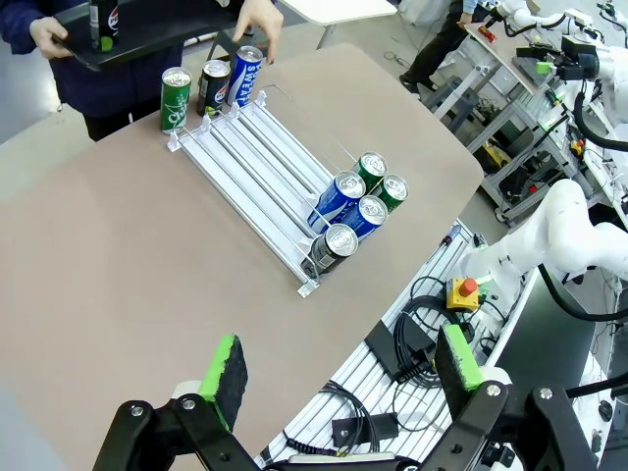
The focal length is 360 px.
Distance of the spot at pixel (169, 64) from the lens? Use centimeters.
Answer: 76.3 centimeters
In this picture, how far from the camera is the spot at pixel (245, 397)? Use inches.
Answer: 19.4 inches
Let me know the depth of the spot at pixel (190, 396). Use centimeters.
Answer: 9.9 centimeters
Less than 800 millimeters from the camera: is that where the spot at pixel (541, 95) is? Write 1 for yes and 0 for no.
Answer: 0
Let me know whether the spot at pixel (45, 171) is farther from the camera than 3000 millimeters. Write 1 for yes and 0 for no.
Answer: 0
